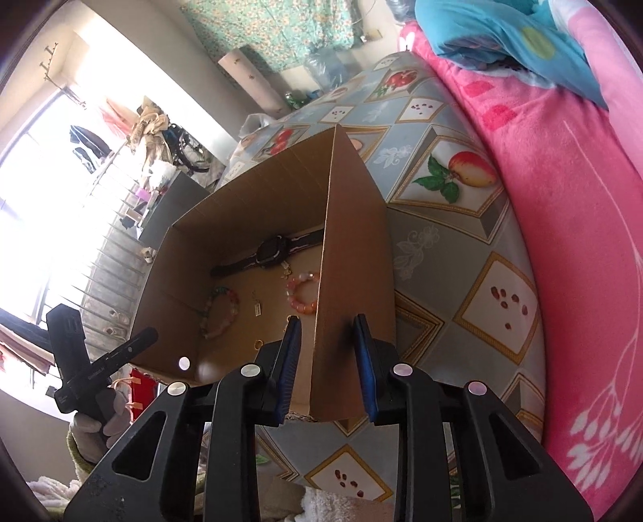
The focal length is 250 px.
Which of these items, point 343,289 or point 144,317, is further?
point 144,317

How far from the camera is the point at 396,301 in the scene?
216mm

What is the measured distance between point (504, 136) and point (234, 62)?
2.148 meters

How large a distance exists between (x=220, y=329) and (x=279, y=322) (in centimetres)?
11.1

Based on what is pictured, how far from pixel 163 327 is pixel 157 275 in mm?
76

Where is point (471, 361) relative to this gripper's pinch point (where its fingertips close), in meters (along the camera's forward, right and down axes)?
(0.019, 0.103, 0.034)

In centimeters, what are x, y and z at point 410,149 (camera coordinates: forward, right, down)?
(28.2, 10.7, -14.9)

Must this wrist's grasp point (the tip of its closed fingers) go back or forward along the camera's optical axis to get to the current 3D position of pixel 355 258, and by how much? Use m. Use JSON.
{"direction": "forward", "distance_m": 0.028}

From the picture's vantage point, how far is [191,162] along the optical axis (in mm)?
1919

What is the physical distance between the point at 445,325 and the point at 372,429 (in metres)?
0.107

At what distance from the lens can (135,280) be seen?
1.978 metres

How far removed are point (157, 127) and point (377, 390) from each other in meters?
2.506

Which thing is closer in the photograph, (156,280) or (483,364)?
(483,364)

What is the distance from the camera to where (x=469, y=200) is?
204 mm

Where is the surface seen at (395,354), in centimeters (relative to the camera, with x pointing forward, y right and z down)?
(9.1, 2.7, 3.6)

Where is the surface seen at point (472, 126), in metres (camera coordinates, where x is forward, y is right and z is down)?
(0.252, 0.194, -0.186)

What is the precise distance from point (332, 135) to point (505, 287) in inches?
7.97

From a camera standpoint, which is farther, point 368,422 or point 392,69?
point 392,69

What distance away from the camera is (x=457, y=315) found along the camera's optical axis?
170mm

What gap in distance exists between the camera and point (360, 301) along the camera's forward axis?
147 mm

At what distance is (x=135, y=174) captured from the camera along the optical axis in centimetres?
168.7

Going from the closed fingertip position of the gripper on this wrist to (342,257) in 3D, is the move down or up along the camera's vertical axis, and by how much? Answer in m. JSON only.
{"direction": "up", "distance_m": 0.041}

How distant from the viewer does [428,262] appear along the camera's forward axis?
20.8 centimetres

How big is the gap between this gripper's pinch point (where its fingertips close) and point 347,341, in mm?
11

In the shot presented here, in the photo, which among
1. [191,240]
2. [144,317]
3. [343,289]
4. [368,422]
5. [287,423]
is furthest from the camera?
[191,240]

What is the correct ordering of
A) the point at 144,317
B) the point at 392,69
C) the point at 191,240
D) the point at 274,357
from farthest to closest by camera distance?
1. the point at 392,69
2. the point at 191,240
3. the point at 144,317
4. the point at 274,357

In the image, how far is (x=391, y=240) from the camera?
248mm
